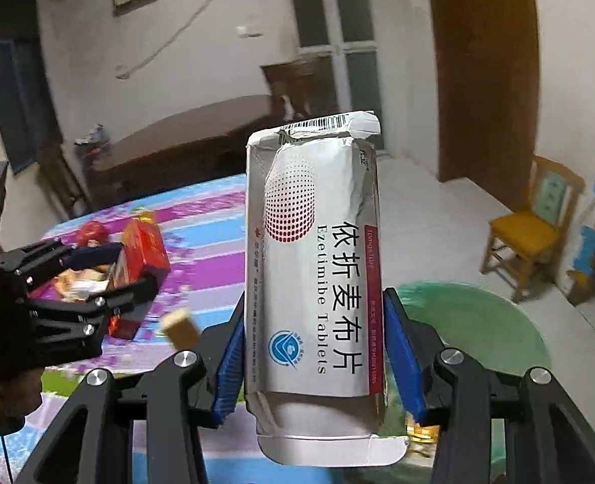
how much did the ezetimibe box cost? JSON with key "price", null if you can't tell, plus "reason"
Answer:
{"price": null, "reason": "can't tell the price from the photo"}
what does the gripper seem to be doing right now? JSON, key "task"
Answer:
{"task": "holding up a medicine box, possibly to move it to the green container"}
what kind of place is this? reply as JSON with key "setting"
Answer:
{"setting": "indoor room with pale walls and floor"}
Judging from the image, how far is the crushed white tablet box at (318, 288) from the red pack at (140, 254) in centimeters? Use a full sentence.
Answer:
The real-world distance between the crushed white tablet box at (318, 288) and the red pack at (140, 254) is approximately 14.9 cm.
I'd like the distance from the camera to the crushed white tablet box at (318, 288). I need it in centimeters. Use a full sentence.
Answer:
The camera depth at the crushed white tablet box at (318, 288) is 10.6 cm.
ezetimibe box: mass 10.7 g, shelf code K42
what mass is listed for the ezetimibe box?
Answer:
10.7 g
